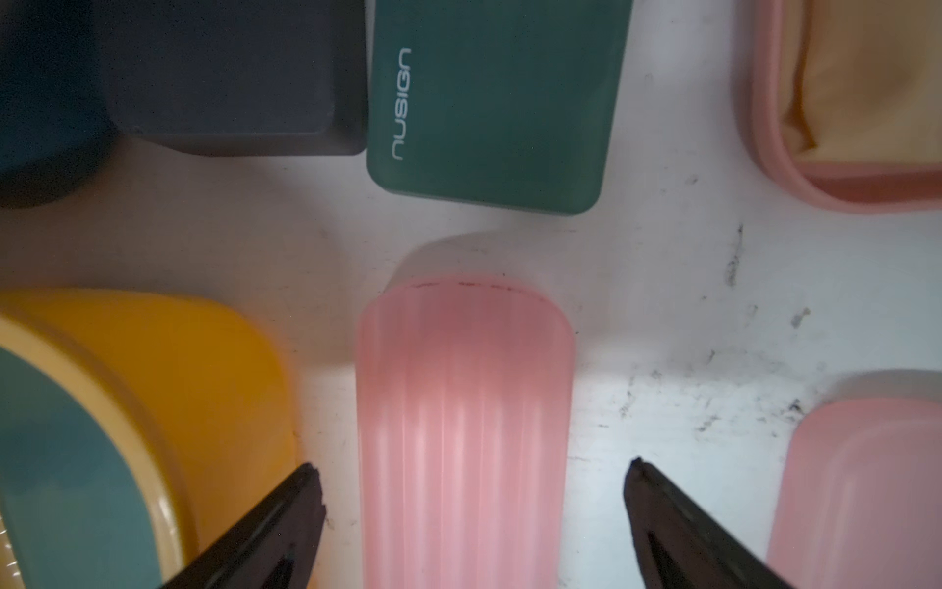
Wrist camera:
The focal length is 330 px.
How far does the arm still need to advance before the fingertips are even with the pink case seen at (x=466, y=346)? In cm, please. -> That'd be 3.1 cm.
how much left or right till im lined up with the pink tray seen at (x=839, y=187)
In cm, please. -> 11.7 cm right, more or less.
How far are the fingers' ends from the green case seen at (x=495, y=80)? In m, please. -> Something like 0.105 m.
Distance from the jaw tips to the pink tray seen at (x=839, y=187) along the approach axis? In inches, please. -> That'd be 1.9 in.
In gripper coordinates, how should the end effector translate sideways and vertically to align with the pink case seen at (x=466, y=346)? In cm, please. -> It's 0.3 cm left and 2.1 cm up in the gripper's frame.
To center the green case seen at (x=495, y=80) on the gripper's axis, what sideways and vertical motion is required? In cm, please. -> It's 0.5 cm right and 9.6 cm up.
